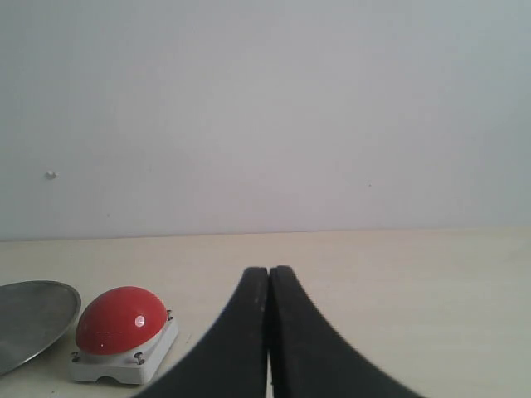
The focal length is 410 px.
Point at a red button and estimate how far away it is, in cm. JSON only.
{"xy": [121, 327], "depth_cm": 39.8}
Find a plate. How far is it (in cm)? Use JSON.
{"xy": [33, 319], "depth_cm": 51.0}
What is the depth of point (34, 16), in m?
0.61
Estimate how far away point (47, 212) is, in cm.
72.9
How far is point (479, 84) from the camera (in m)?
0.61
